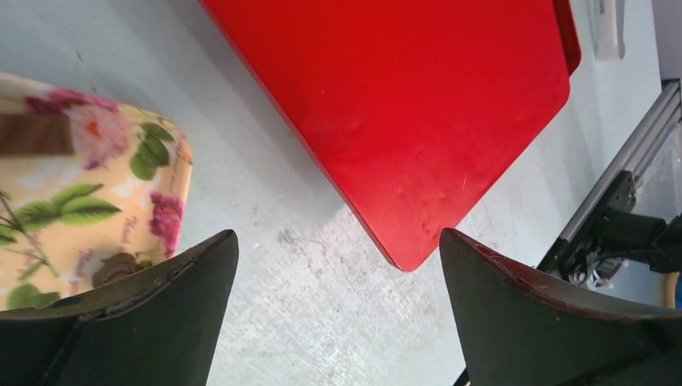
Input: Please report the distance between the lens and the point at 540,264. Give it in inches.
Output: about 16.9 inches
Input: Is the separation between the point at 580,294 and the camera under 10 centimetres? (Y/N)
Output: Y
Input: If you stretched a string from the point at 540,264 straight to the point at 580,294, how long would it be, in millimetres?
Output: about 408 millimetres
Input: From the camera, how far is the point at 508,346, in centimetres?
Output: about 8.8 centimetres
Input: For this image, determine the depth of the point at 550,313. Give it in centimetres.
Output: about 7.1 centimetres
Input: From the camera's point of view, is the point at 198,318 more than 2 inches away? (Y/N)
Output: Y
